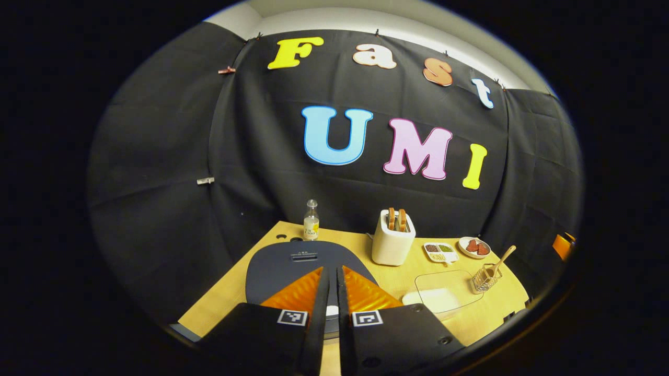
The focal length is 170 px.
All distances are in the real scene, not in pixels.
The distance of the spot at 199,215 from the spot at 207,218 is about 58 mm.
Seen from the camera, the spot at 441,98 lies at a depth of 612 mm.
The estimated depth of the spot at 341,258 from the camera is 320 mm.
